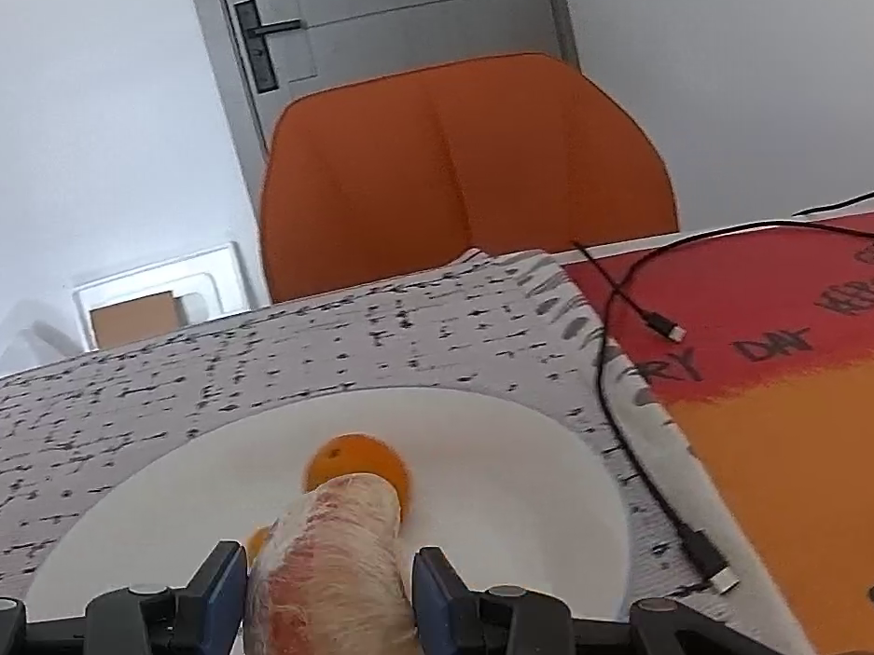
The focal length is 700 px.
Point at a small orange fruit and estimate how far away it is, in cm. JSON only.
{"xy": [357, 452], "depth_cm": 25.6}
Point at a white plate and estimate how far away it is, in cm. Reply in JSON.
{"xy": [518, 502], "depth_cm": 23.6}
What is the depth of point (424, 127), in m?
0.771
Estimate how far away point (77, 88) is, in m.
1.555
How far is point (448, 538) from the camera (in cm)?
24.5
